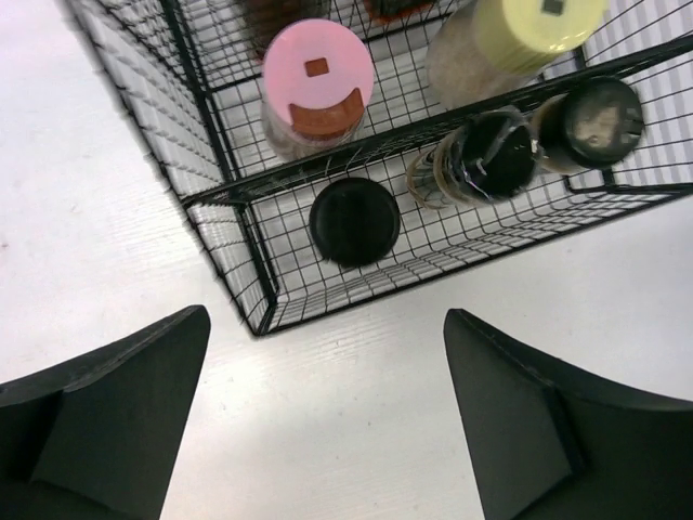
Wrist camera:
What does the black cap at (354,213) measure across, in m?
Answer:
Probably around 0.040 m.
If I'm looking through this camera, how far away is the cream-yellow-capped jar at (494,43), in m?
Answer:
Looks like 0.194 m.
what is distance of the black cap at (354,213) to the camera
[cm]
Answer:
It's 18.4 cm away.
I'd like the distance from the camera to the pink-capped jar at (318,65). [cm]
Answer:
17.3 cm from the camera.
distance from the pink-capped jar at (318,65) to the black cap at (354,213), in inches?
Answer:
Looks like 2.5 in.
